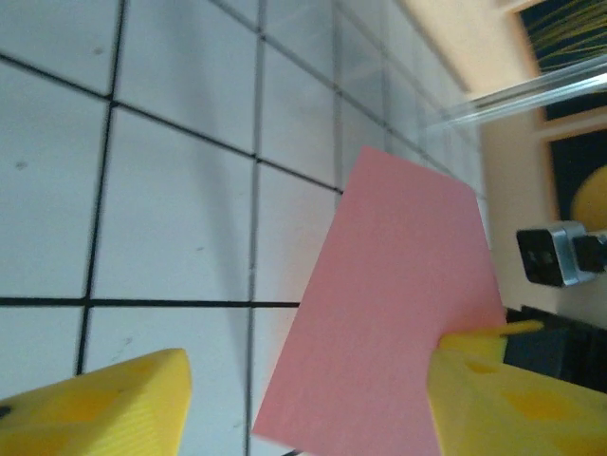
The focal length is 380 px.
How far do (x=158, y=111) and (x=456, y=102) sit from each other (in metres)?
0.598

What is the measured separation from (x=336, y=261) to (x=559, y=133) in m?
0.727

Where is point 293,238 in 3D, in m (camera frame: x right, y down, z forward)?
(-0.006, 0.006, 0.282)

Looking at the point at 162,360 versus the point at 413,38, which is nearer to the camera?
the point at 162,360

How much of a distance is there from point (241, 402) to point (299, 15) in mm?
308

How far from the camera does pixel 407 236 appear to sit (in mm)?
251

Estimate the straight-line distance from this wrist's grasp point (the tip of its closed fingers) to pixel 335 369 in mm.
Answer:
117

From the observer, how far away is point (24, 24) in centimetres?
16.3

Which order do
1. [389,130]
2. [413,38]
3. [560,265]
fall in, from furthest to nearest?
1. [413,38]
2. [389,130]
3. [560,265]

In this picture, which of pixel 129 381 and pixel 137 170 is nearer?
pixel 129 381

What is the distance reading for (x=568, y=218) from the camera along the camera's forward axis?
2.283 ft

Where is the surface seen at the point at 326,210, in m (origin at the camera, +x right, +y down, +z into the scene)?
(0.021, -0.017, 0.319)

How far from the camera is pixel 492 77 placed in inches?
28.75

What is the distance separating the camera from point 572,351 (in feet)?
0.714

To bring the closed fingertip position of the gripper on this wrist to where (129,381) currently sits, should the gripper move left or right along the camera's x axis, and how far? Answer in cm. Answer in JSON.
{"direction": "left", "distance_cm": 3.5}

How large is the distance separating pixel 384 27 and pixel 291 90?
0.776ft

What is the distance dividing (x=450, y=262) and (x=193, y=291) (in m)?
0.167

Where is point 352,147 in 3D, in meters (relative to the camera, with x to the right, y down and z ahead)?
(0.049, -0.080, 0.364)

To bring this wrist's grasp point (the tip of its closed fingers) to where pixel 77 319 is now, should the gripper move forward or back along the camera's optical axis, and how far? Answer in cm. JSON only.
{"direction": "forward", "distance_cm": 7.1}

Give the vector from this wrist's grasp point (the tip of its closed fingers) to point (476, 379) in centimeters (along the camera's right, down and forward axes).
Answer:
(3.3, -0.5, -2.0)

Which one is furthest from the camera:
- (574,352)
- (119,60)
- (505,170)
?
(505,170)

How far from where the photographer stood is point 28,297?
152mm

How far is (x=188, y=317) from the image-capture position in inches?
8.15

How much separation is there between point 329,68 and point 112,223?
254 mm

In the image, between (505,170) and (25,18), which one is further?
(505,170)

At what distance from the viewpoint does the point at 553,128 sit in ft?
2.413

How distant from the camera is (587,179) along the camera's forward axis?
0.689 metres
